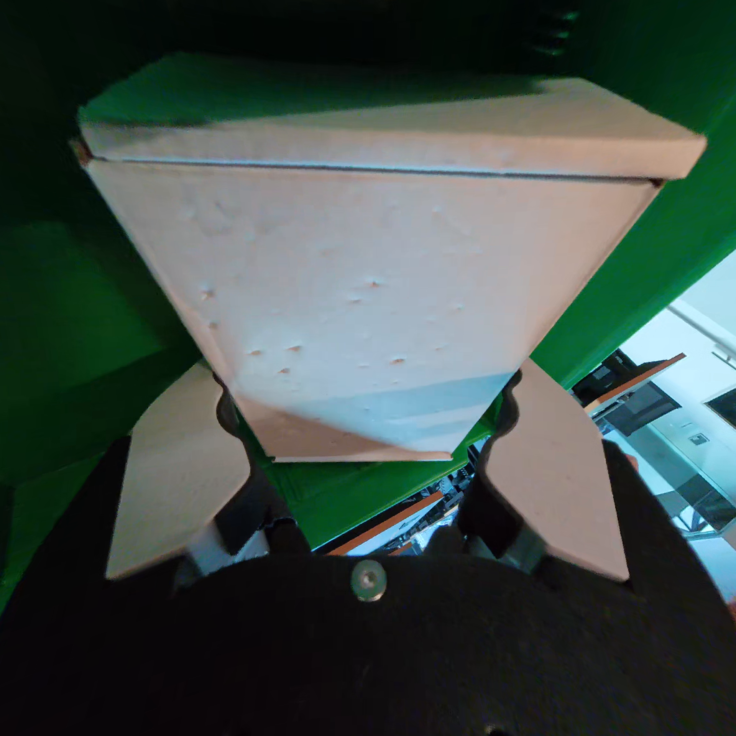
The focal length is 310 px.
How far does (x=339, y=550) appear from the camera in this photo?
1.193 m

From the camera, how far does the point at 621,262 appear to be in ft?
0.373

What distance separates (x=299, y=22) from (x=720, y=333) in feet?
16.809

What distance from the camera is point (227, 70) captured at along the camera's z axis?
6.6 cm

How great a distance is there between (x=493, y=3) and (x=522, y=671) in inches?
6.64

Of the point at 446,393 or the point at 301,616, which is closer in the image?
the point at 301,616

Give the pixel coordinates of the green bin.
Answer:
(661, 201)

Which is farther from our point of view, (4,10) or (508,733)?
(4,10)

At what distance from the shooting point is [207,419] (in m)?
0.086

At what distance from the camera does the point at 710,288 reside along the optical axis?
10.960 ft

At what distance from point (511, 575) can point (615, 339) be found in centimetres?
12.1

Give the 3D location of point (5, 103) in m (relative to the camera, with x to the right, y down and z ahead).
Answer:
(-0.086, -0.062, 0.073)

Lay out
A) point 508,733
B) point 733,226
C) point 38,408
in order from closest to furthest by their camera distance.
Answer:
point 508,733 < point 733,226 < point 38,408

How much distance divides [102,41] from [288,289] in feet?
0.239

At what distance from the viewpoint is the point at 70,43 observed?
71 mm

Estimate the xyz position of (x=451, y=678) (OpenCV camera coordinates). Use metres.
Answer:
(0.011, 0.041, 0.040)

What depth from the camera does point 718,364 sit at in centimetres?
352.3

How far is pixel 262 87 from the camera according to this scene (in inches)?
2.32
